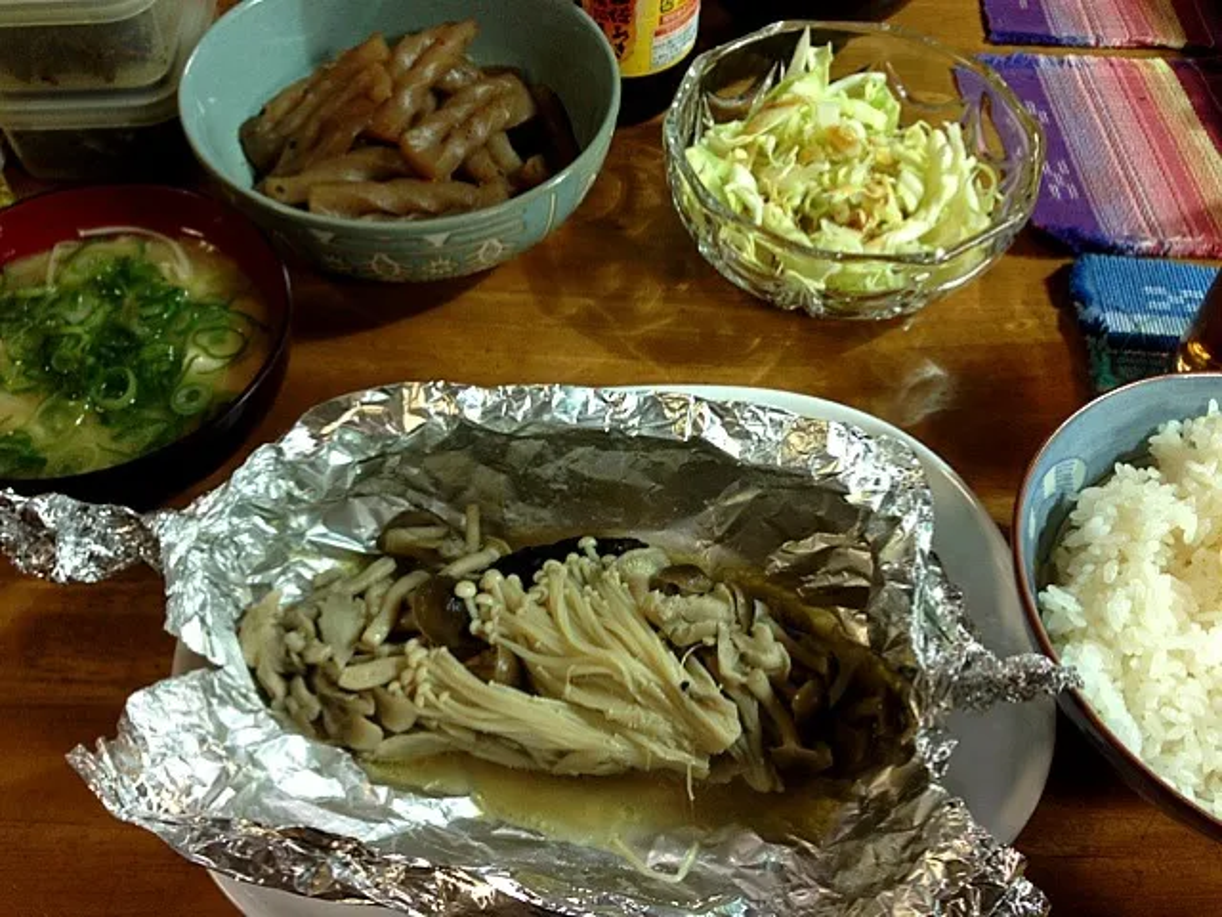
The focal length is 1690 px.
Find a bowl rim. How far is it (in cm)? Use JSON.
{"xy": [862, 256], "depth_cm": 56.7}
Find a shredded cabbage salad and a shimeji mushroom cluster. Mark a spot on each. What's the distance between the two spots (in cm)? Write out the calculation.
Shredded cabbage salad: pixel (844, 178), depth: about 61.6 cm
Shimeji mushroom cluster: pixel (571, 665), depth: about 51.8 cm
Difference across the image: about 19.3 cm
Depth difference = 61.6 - 51.8 = 9.8 cm
Distance = sqrt(difference across the image^2 + depth difference^2) = sqrt(19.3^2 + 9.8^2) = 21.6 cm
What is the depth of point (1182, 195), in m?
0.662
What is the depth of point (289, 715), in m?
0.511
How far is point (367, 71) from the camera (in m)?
0.620
